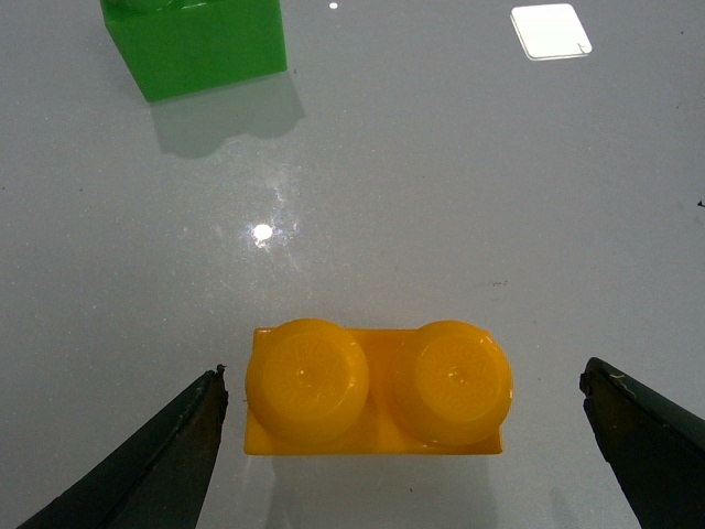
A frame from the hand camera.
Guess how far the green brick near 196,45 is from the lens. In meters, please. 0.170
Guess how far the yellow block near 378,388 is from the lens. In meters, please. 0.102
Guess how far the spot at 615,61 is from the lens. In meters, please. 0.218
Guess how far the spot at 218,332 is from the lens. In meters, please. 0.157
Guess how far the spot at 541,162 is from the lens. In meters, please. 0.192
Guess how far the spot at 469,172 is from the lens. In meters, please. 0.188
